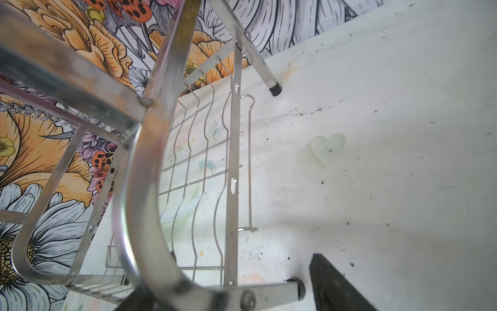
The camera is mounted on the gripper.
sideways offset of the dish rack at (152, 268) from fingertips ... left by 0.030 metres
